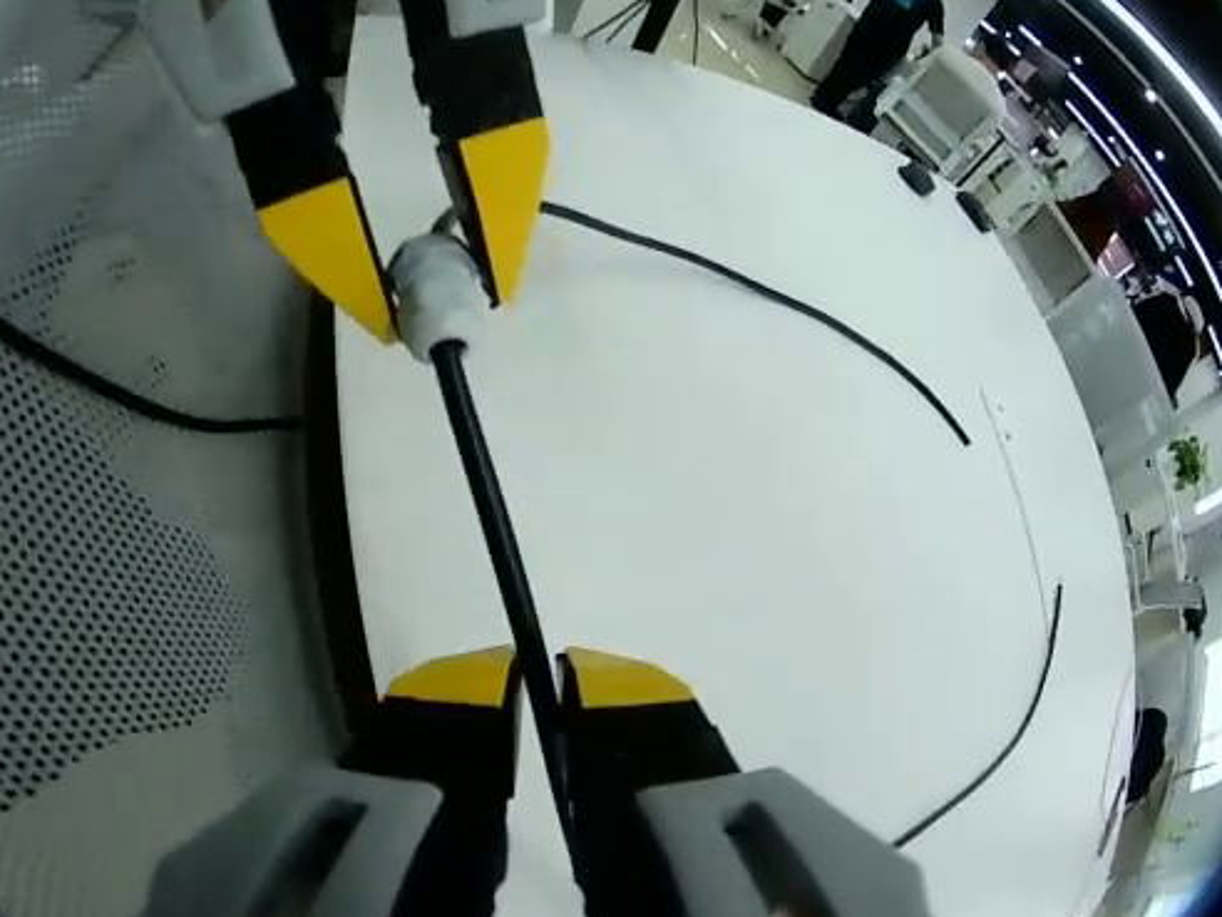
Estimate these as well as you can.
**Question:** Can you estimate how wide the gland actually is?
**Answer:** 21 mm

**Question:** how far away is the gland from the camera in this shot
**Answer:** 109 mm

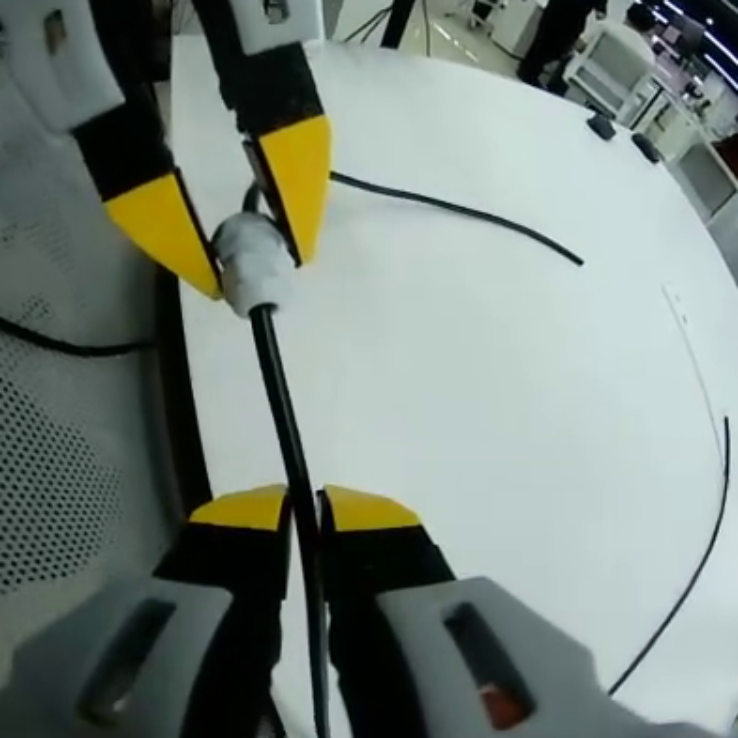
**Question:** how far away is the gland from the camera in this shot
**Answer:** 109 mm

